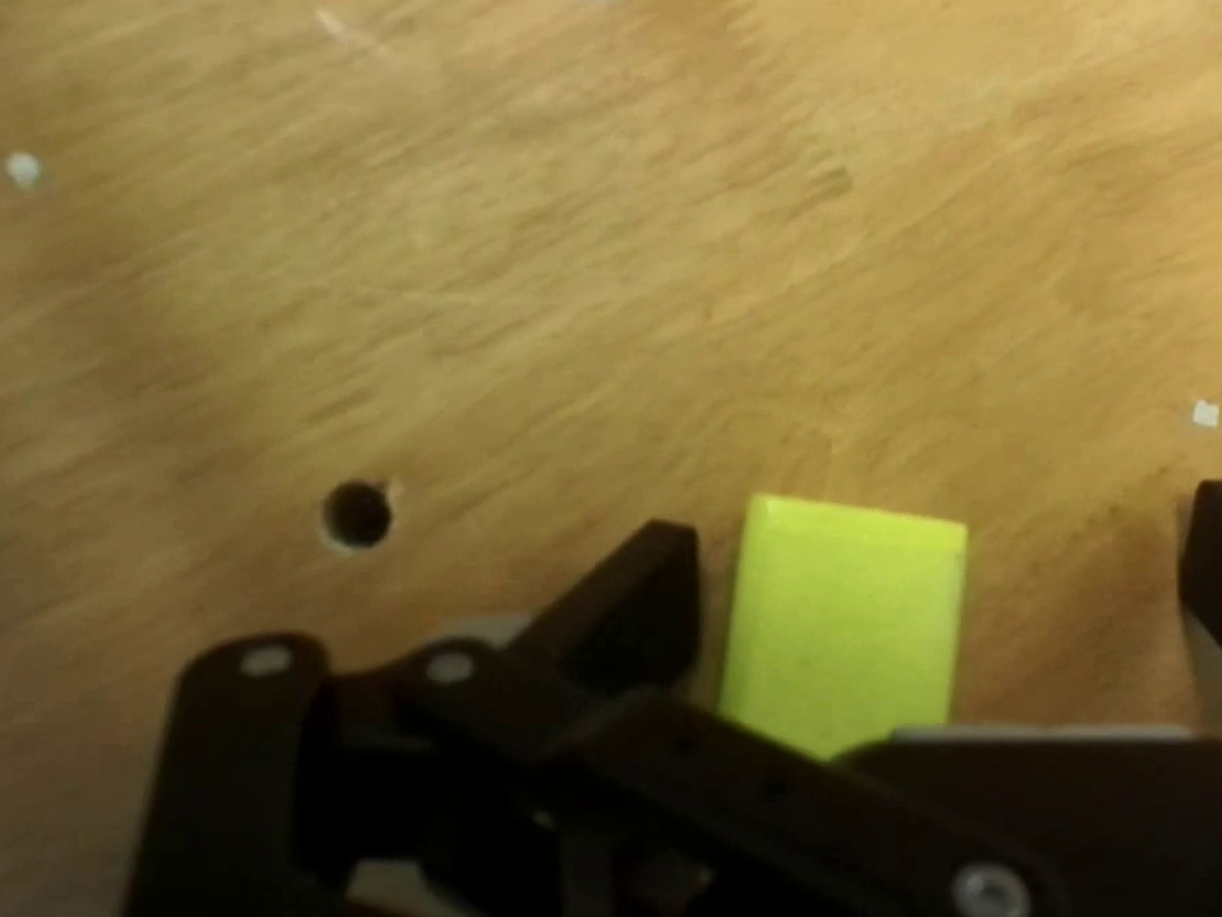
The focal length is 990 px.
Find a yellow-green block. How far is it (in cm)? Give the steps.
Position in the image: (844, 625)
Endpoints: (731, 617), (955, 648)
Size in pixels = √((955 − 731)² + (648 − 617)²) = 226 px
True size ≈ 3.2 cm
Depth = focal length × true size / size in pixels = 990 × 3.2 / 226 = 14.0 cm
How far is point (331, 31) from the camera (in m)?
0.15
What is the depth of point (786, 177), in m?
0.16
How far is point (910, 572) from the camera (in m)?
0.14
